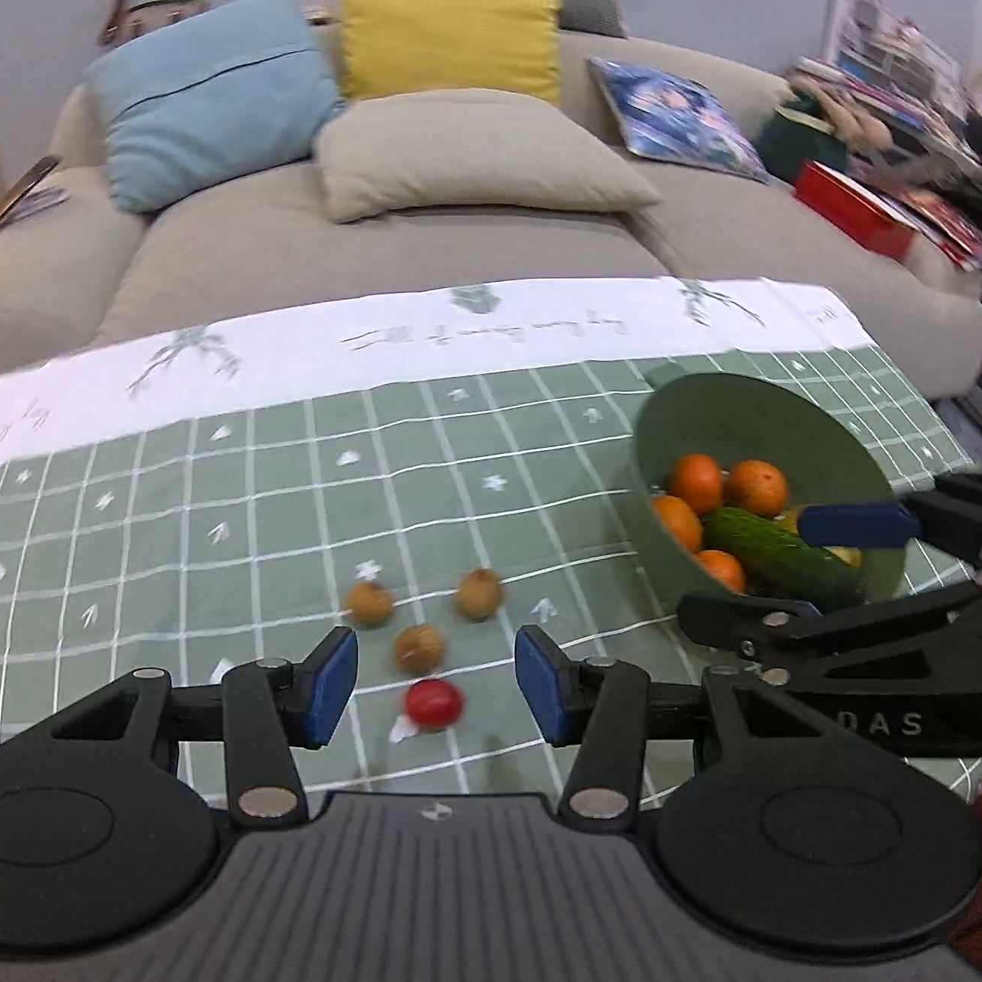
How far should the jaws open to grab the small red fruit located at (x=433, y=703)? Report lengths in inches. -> Something like 1.2in.
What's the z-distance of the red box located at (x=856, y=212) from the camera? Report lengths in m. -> Looks like 0.750m.
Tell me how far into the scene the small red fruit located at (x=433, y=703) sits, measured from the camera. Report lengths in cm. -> 26.6cm, roughly.
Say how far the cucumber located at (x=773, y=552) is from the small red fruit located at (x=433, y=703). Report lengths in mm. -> Around 200mm.
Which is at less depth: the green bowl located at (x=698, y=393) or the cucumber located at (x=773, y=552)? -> The cucumber is closer to the camera.
